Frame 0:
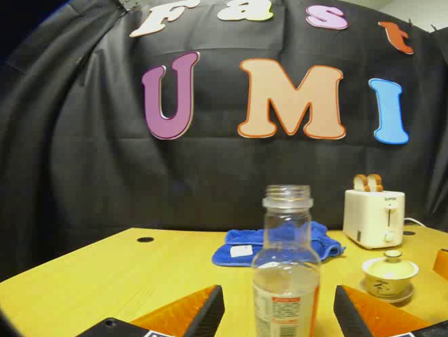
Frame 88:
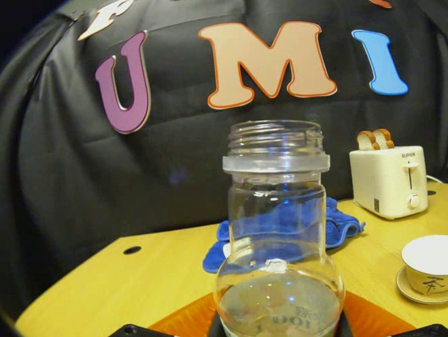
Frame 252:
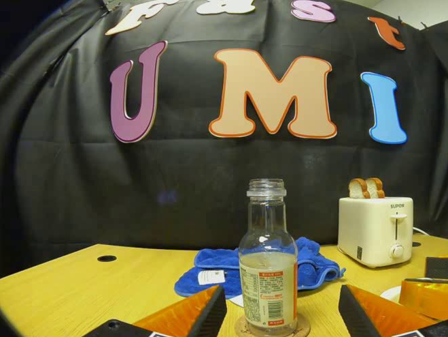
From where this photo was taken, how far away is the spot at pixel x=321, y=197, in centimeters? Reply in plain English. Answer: Looking through the camera, the spot at pixel x=321, y=197 is about 51.8 centimeters away.
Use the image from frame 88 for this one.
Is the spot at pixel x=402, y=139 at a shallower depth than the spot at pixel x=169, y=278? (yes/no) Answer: no
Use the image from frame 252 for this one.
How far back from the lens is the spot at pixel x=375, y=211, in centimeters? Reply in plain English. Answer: Along the camera's viewing axis, the spot at pixel x=375, y=211 is 31.3 centimeters out.
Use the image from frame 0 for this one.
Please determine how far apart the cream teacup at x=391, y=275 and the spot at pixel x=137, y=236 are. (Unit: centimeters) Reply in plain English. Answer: Measured in 3D, the distance from the cream teacup at x=391, y=275 to the spot at pixel x=137, y=236 is 65.1 centimeters.
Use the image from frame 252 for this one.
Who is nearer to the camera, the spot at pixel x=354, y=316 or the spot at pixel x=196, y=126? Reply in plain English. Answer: Of the spot at pixel x=354, y=316 and the spot at pixel x=196, y=126, the shallower in depth is the spot at pixel x=354, y=316.
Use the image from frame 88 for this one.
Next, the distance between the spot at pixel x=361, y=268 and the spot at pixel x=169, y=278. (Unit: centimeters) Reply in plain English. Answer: The actual distance between the spot at pixel x=361, y=268 and the spot at pixel x=169, y=278 is close to 29.2 centimeters.
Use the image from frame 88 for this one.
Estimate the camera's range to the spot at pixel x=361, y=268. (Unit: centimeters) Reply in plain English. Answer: Seen from the camera, the spot at pixel x=361, y=268 lies at a depth of 20.5 centimeters.
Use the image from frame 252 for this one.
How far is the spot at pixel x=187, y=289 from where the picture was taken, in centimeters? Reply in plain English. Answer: Relative to the camera, the spot at pixel x=187, y=289 sits at a depth of 28.9 centimeters.
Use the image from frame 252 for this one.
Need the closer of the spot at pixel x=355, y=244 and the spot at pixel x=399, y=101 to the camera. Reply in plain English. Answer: Between the spot at pixel x=399, y=101 and the spot at pixel x=355, y=244, the nearer to the camera turns out to be the spot at pixel x=355, y=244.
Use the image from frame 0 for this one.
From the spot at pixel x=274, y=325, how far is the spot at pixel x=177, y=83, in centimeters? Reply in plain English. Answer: The straight-line distance between the spot at pixel x=274, y=325 and the spot at pixel x=177, y=83 is 74.3 centimeters.
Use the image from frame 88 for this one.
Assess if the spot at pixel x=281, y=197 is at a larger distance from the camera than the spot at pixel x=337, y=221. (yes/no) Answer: no
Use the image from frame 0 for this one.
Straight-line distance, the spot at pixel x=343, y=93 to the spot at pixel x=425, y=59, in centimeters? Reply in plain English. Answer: A string stretched from the spot at pixel x=343, y=93 to the spot at pixel x=425, y=59 would measure 56.2 centimeters.
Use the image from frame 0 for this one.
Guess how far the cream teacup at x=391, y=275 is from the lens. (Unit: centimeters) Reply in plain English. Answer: The camera is separated from the cream teacup at x=391, y=275 by 17.4 centimeters.
